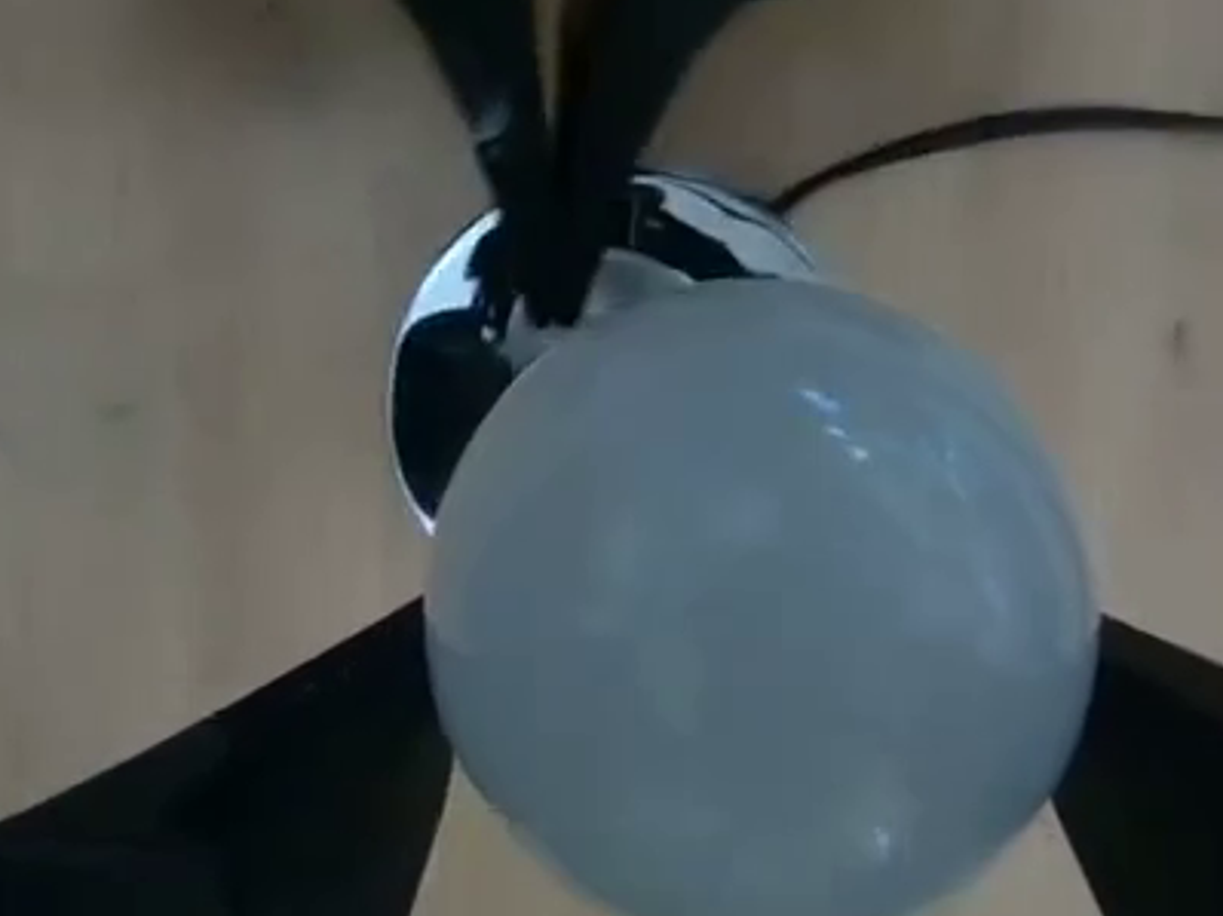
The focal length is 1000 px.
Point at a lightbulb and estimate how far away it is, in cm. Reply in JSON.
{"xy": [761, 608], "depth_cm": 7.8}
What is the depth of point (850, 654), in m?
0.078
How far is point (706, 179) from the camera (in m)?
0.217
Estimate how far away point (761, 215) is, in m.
0.206
